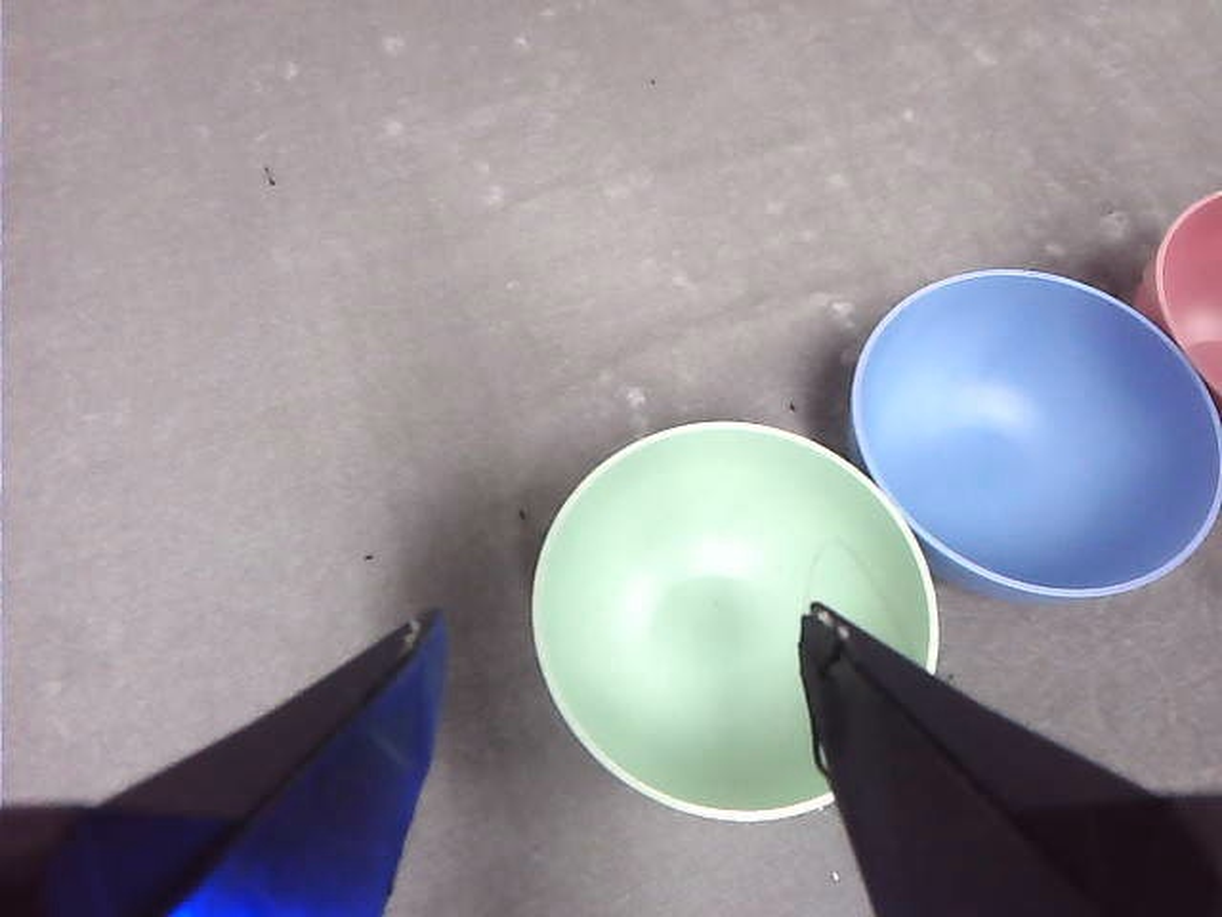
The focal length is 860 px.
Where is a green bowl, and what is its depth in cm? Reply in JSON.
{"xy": [736, 614], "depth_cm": 39.2}
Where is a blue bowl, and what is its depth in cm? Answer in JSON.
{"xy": [1041, 430], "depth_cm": 42.7}
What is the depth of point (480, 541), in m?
0.419
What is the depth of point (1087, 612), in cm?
40.0
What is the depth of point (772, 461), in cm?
36.7
